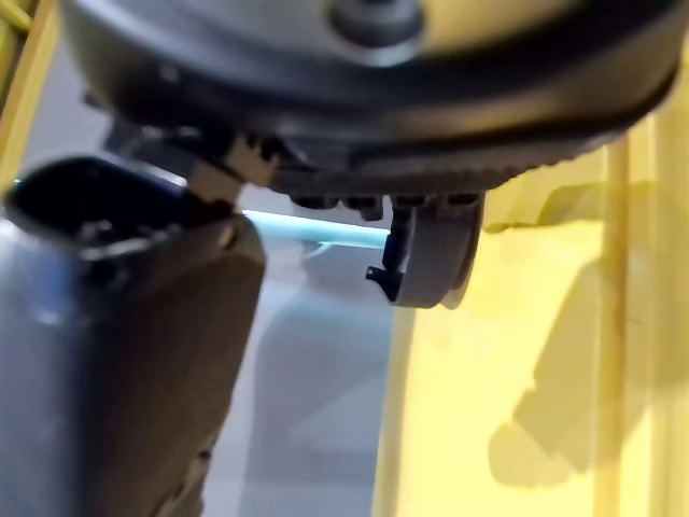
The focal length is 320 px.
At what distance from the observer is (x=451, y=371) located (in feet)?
0.649

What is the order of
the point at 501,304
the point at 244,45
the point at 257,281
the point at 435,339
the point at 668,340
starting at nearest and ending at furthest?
the point at 244,45 < the point at 257,281 < the point at 668,340 < the point at 501,304 < the point at 435,339

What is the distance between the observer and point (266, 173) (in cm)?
6.1

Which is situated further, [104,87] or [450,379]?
[450,379]

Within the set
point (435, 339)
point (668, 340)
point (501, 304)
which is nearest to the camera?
point (668, 340)

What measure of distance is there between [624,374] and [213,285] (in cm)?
13.8

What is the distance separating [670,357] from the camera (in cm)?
10.3

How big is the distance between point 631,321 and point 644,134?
6.7 centimetres

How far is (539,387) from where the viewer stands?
0.472ft

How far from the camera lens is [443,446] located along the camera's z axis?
20.2 cm

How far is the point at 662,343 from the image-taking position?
10.5 cm

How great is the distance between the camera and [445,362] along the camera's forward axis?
205 millimetres

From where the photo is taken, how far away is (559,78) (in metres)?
0.047

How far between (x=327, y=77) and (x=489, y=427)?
0.574ft

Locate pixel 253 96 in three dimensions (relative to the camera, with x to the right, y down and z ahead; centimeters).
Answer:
(-1.4, -2.4, 4.6)

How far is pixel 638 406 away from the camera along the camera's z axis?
10.9cm

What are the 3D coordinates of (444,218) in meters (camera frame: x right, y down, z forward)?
(0.035, -0.018, 0.122)

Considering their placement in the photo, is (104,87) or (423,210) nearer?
(104,87)

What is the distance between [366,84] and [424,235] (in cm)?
8.6

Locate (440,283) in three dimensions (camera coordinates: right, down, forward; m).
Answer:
(0.039, 0.008, 0.140)

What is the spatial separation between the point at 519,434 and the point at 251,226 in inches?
6.07

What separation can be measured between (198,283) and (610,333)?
0.139 meters
